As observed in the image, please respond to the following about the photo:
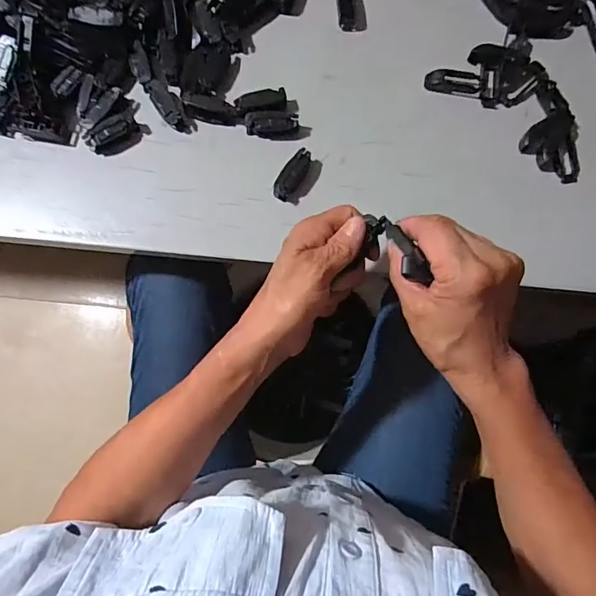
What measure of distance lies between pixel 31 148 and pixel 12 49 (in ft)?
0.28

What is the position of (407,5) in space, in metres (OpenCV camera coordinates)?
(0.110, -0.293, 0.445)

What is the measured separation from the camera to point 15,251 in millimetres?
936

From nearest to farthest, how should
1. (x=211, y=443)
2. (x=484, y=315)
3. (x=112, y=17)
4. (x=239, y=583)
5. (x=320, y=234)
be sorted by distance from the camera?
(x=239, y=583)
(x=484, y=315)
(x=320, y=234)
(x=211, y=443)
(x=112, y=17)

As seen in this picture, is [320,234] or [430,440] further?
[430,440]

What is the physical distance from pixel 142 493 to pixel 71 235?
0.24 meters

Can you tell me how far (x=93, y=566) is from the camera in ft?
0.75

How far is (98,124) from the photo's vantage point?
0.40 m

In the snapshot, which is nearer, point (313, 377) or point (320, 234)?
point (320, 234)

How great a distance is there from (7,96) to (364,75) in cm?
33.4

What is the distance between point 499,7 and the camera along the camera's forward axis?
1.427ft

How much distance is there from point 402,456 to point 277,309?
25.6cm

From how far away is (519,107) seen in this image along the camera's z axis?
0.43m

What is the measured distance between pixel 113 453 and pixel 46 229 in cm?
22.3

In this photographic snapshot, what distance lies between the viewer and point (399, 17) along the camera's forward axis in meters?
0.44

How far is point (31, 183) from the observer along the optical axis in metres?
0.42

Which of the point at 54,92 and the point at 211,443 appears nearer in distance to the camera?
the point at 211,443

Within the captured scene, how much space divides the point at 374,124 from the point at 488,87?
11.7 cm

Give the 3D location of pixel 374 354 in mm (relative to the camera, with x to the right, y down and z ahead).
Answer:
(82, 61, 476)

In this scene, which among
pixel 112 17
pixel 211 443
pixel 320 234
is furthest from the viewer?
pixel 112 17

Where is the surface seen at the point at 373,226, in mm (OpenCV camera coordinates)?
(54, -51, 316)

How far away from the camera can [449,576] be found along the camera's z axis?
23.1 centimetres

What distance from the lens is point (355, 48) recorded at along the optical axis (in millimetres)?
440
